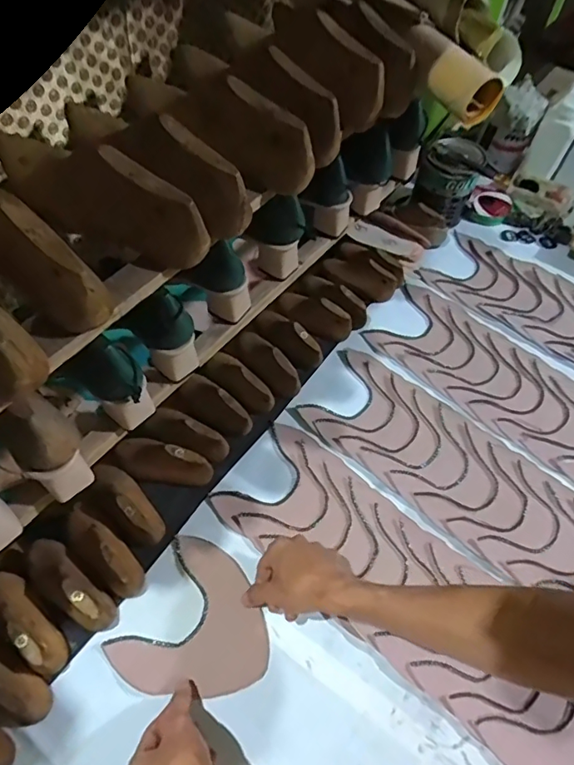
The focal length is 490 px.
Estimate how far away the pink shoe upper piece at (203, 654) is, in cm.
57.6
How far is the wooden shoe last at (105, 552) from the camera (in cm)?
59.1
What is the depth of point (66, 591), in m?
0.542
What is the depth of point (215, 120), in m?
0.503
